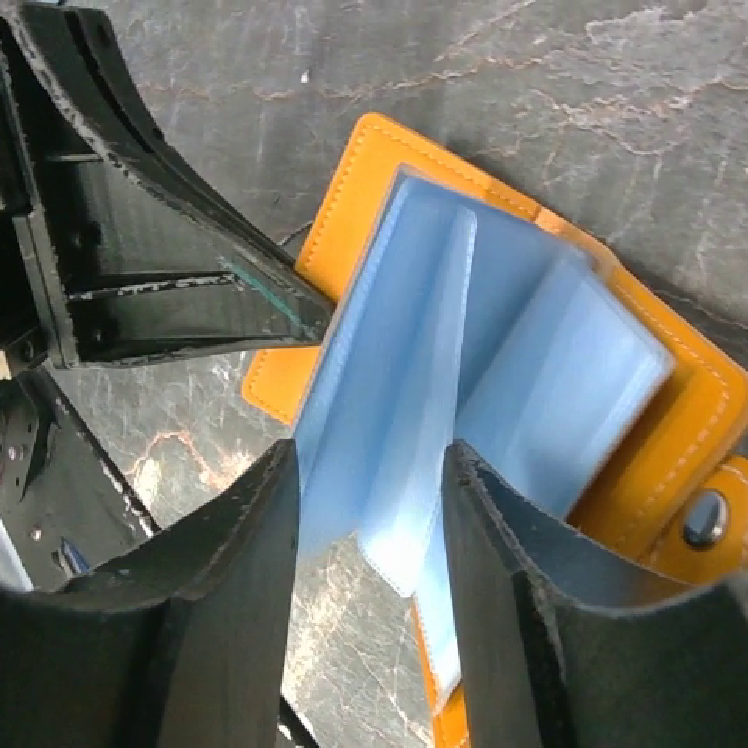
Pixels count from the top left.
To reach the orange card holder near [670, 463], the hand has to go right.
